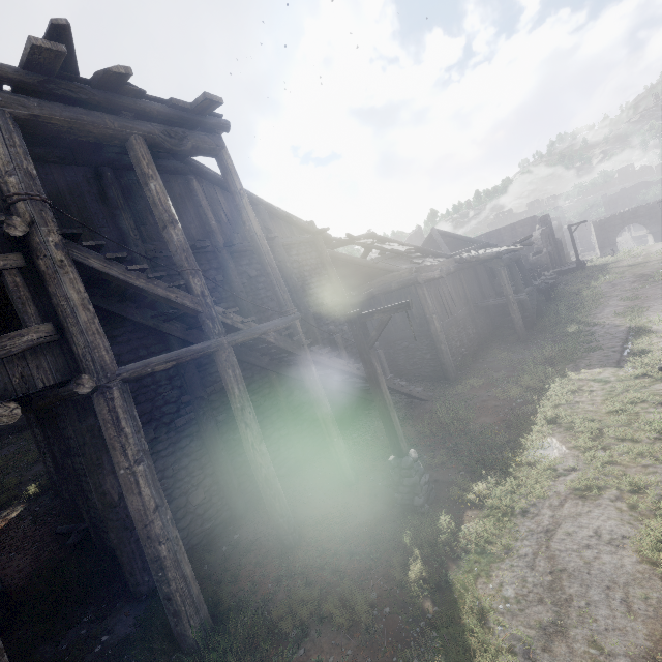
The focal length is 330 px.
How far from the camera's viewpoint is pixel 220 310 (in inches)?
304

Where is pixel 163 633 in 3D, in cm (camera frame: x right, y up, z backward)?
(-298, -540, -591)

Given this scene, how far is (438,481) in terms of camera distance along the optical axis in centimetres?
849

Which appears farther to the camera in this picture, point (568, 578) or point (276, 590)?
point (276, 590)

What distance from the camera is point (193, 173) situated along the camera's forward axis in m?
10.5

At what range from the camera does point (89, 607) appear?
23.7 feet

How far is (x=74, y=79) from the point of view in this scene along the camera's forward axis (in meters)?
6.25

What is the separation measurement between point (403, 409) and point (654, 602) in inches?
363

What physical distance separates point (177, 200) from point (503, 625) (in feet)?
38.9

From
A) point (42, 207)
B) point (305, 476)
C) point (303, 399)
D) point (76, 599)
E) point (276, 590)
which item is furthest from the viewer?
point (303, 399)

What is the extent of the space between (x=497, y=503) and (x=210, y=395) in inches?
295

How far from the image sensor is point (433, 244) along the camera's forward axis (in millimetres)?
28516

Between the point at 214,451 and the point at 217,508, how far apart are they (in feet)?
4.86

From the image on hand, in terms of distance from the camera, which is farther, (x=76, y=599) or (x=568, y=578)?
(x=76, y=599)

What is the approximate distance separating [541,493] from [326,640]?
478cm

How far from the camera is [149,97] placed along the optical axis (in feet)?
23.8

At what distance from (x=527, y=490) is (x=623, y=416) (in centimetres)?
388

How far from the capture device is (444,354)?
1498 cm

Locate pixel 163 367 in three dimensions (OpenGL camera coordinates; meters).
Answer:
(-3.28, -0.72, -6.50)

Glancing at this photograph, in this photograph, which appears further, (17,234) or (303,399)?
(303,399)

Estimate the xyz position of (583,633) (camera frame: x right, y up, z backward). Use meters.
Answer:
(3.21, -3.84, -4.20)

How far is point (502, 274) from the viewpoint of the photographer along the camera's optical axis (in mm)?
17469

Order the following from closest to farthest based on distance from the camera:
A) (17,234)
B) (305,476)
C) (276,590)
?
(17,234) < (276,590) < (305,476)
